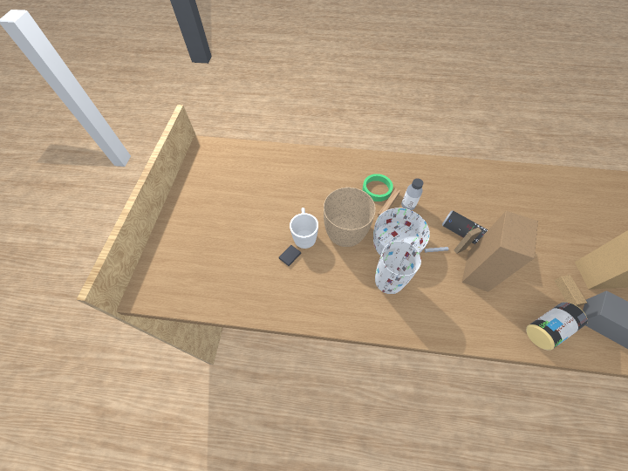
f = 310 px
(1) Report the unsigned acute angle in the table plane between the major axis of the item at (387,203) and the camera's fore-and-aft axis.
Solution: 35 deg
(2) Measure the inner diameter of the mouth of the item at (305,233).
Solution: 7 centimeters
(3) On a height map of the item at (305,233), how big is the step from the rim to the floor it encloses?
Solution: 7 centimeters
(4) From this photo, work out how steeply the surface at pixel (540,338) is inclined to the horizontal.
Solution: 90 deg
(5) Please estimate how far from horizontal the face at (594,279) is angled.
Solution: 90 deg
